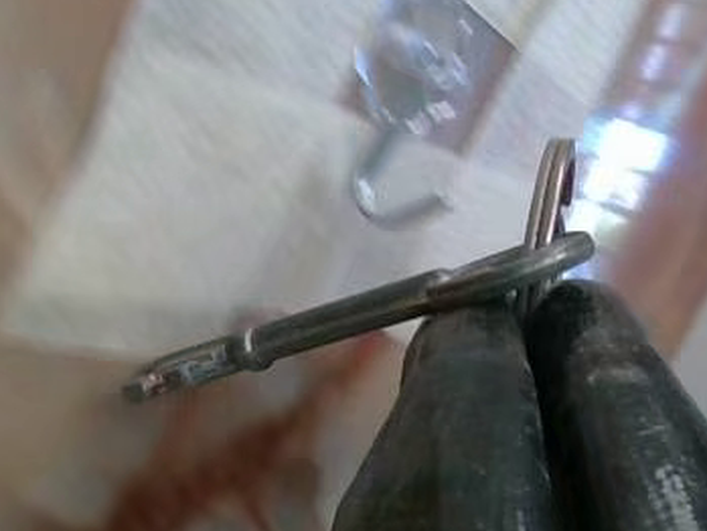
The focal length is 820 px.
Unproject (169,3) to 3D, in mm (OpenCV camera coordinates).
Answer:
(-20, -28, 90)

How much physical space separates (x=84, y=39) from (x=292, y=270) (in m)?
0.04

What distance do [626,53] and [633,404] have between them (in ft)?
0.34

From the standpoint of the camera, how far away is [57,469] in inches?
4.22

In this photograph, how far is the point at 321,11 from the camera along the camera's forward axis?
10.3 cm

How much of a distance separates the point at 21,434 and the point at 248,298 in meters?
0.03

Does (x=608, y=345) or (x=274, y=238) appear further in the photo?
(x=274, y=238)

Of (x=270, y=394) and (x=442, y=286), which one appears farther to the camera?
(x=270, y=394)

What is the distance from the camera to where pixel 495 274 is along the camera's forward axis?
10.4 centimetres

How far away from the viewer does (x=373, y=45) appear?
0.11 metres

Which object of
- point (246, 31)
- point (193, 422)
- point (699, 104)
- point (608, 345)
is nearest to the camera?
point (608, 345)

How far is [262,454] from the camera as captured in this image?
0.437 ft

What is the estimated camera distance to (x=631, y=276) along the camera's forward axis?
197 mm

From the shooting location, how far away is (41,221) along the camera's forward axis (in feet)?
0.30

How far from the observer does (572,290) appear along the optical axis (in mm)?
98

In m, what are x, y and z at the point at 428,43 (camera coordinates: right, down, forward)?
(0.011, -0.032, 0.117)

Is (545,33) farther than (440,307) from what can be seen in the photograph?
Yes

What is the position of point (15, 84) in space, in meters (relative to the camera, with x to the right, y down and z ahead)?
(-0.033, -0.018, 0.084)

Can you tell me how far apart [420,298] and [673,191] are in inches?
4.29

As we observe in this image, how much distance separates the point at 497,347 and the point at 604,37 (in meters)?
0.08

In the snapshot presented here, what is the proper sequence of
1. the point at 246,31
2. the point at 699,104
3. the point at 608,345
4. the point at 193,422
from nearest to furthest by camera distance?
the point at 608,345 → the point at 246,31 → the point at 193,422 → the point at 699,104

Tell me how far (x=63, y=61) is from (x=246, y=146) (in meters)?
0.03

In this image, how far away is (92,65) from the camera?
8.8 centimetres
